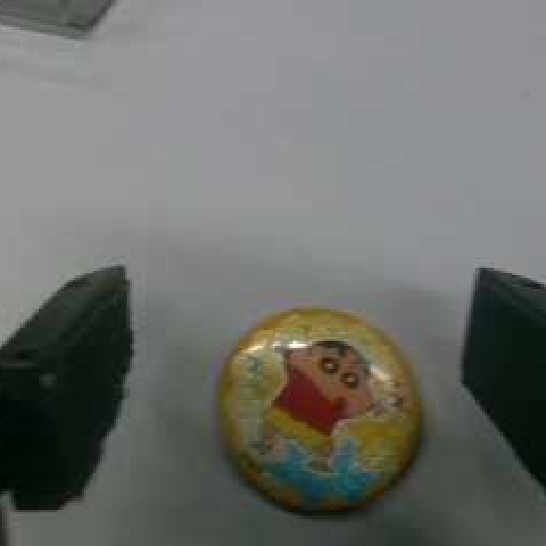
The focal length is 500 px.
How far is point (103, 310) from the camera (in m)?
0.081
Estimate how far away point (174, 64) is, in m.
0.176
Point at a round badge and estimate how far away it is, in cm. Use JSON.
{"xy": [319, 415], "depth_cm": 10.8}
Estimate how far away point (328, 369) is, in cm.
11.4
